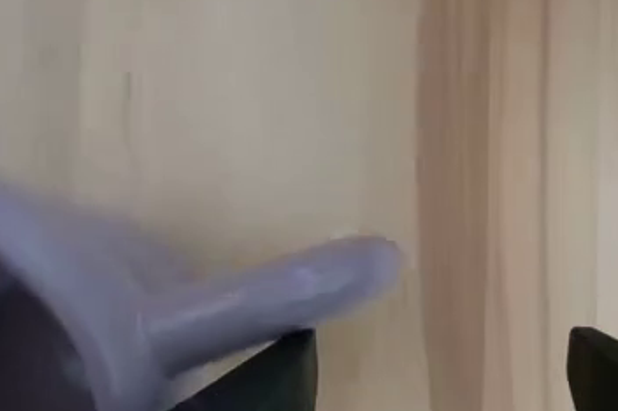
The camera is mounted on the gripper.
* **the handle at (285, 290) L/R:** left
